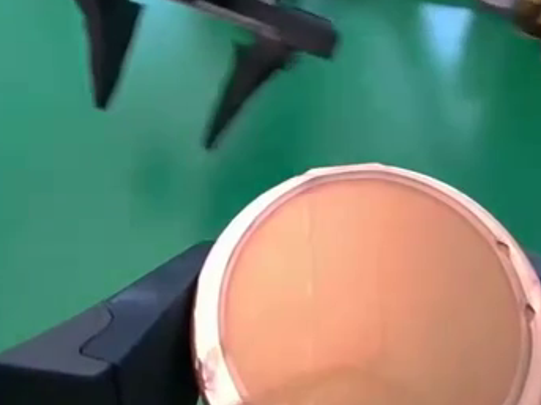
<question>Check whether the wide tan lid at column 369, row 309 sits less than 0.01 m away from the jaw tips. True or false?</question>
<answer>false</answer>
